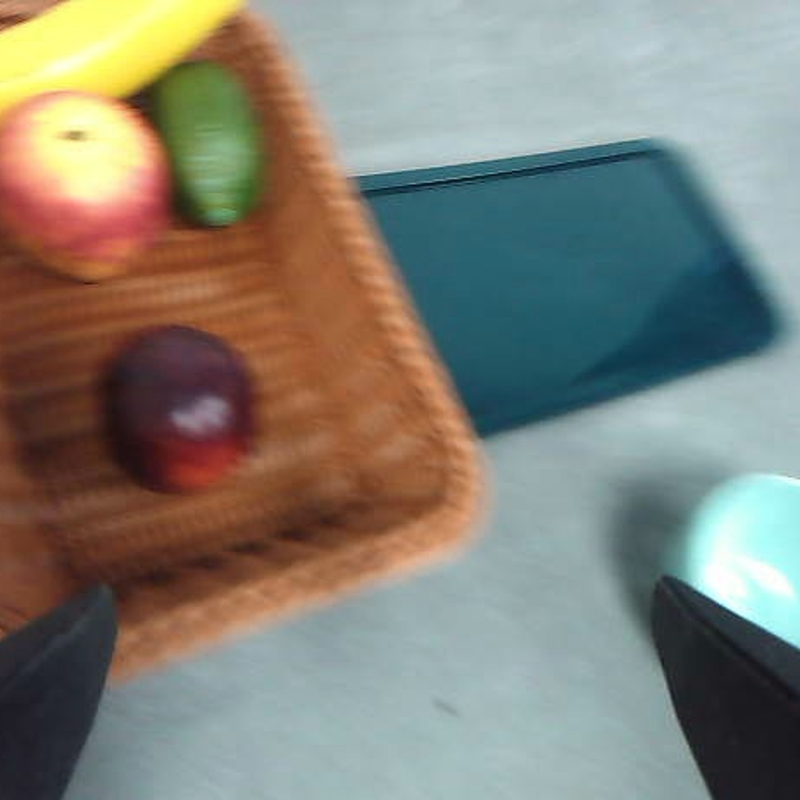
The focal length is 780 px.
I need the apple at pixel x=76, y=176 at the basket at pixel x=357, y=490. Do I move it left or right in the picture? Return JSON.
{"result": "right"}
Which vertical direction in the frame moves the gripper away from the apple? Return JSON.
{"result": "down"}
Based on the image, should the gripper go right or left to line up with the teal bowl at pixel x=775, y=547? Return JSON.
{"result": "right"}
Should the teal bowl at pixel x=775, y=547 go down or up in the frame in order to reach the apple? Return JSON.
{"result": "up"}
If the camera-carrying gripper advances 50 centimetres, do the fingertips stop short of the point even with the basket at pixel x=357, y=490? Return JSON.
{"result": false}
